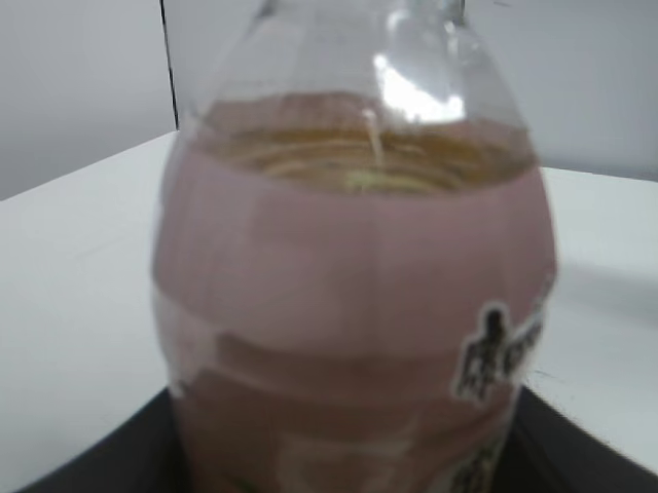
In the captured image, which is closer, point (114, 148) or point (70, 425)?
point (70, 425)

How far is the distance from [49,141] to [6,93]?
0.057m

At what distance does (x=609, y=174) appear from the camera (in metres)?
0.445

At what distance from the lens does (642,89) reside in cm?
40.6

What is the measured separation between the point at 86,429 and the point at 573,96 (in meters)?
0.426

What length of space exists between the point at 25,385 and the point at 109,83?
0.394m

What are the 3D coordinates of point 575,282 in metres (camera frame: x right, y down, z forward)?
(0.141, 0.030, 0.292)

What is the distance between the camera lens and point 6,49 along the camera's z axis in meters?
0.444

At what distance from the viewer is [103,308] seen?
268mm

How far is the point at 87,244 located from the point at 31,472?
0.171 m

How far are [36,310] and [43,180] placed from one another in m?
0.285

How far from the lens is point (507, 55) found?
0.443 m

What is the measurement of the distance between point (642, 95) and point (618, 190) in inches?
3.09

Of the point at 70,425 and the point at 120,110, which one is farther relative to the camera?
the point at 120,110

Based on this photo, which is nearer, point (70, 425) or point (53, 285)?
point (70, 425)

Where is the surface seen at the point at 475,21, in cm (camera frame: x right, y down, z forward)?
(12.8, -18.2, 44.4)

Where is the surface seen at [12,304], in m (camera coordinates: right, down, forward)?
(-0.167, 0.040, 0.270)

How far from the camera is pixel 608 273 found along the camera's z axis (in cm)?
30.0

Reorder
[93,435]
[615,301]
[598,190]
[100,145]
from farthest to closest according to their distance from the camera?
[100,145] → [598,190] → [615,301] → [93,435]

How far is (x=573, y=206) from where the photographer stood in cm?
38.0

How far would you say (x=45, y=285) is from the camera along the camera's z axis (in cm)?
28.6

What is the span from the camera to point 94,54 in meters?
0.509

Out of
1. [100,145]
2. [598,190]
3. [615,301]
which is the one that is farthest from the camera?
[100,145]
